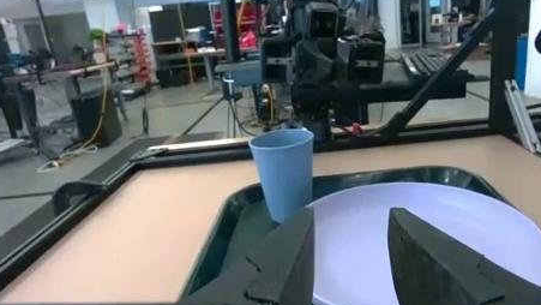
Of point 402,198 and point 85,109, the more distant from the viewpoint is point 85,109.
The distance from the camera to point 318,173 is 0.76 m.
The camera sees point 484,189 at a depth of 0.52 m.
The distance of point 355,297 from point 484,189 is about 0.29 m.
